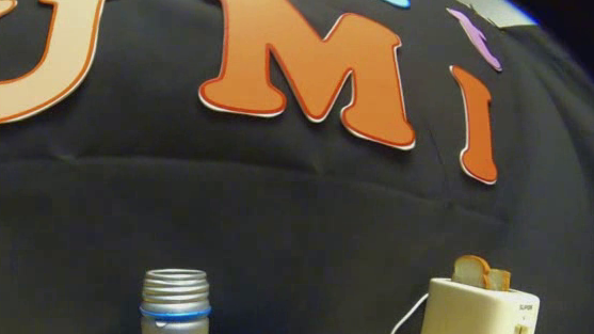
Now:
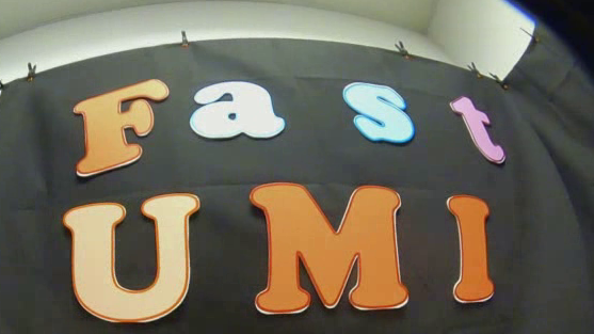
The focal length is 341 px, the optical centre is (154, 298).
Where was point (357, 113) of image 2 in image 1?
out of view
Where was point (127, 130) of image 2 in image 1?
out of view
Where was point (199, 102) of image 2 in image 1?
out of view
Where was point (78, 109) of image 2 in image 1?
out of view
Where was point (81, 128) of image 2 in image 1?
out of view
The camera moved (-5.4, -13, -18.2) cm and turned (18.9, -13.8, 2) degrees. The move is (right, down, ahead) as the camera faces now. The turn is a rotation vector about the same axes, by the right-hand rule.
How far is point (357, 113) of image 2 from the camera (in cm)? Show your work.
Same point in image 1: out of view, so can't triangulate
Depth by eye ≈ 55.2 cm
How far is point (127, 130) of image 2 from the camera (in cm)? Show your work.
Same point in image 1: out of view, so can't triangulate
Depth by eye ≈ 66.1 cm
